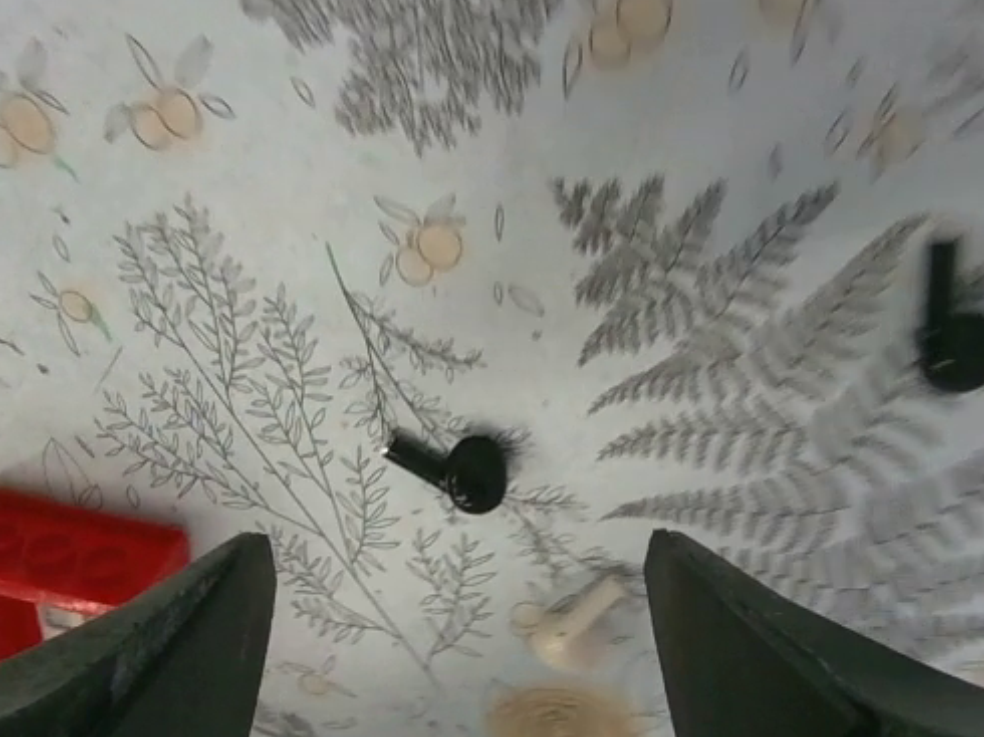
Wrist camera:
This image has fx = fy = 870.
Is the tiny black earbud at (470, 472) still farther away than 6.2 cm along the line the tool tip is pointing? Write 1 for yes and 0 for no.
0
